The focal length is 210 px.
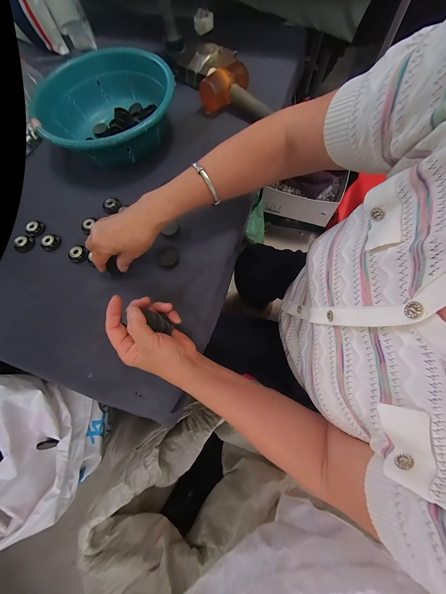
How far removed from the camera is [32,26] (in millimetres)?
568

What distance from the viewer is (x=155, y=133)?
41.2cm

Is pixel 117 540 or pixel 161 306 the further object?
pixel 117 540

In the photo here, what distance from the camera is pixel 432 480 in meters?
0.14

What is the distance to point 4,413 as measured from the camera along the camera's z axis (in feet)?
1.22

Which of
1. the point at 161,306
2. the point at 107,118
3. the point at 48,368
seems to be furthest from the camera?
the point at 107,118

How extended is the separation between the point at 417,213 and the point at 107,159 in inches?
19.51

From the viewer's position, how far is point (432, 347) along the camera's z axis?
0.479 ft

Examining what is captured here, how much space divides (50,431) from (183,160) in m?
0.61

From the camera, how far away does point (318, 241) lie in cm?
27.9

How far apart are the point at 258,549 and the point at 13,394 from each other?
18.06 inches

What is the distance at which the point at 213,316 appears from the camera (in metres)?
0.34

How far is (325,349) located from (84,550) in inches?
19.33

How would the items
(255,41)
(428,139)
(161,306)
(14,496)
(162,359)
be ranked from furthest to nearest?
(255,41)
(14,496)
(161,306)
(162,359)
(428,139)

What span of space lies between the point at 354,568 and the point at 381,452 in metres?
0.24

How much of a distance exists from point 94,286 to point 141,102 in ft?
1.45

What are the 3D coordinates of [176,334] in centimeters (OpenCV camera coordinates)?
(-6.4, 5.2, 29.2)

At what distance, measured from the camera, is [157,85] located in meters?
0.44

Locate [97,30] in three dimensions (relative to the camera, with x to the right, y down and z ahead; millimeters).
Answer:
(-514, -1088, 874)

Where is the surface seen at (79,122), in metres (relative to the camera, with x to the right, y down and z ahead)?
(-0.320, -0.391, 0.479)

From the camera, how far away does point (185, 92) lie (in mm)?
521

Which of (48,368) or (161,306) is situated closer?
(161,306)

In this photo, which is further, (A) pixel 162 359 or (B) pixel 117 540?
(B) pixel 117 540
